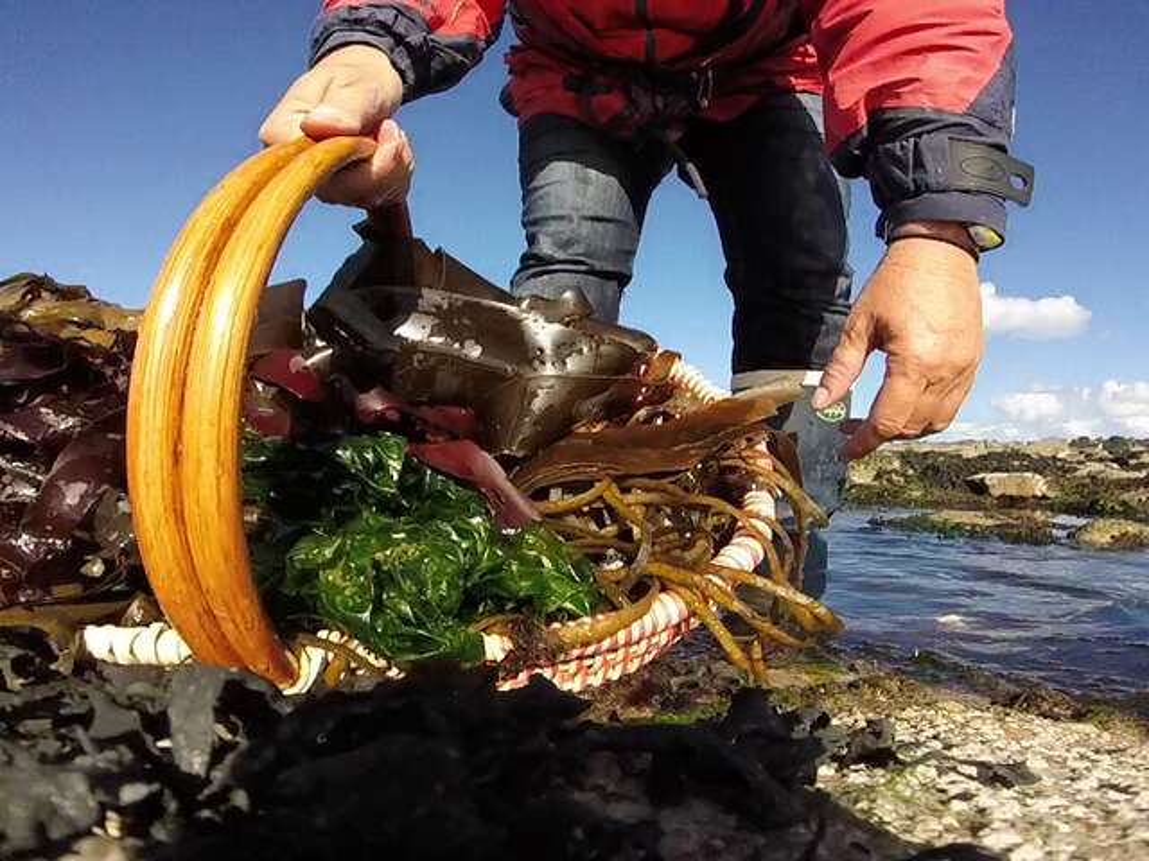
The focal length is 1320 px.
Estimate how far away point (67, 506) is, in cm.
88.3
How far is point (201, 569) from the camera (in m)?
0.735
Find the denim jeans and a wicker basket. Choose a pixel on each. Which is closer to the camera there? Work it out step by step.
Denim jeans: at (753, 234), depth ≈ 146.5 cm
Wicker basket: at (209, 445), depth ≈ 72.6 cm
Comparison: 72.6 < 146.5
Closer to the camera: wicker basket
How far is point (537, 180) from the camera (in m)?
1.458
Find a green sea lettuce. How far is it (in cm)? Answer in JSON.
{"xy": [399, 547], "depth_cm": 87.0}
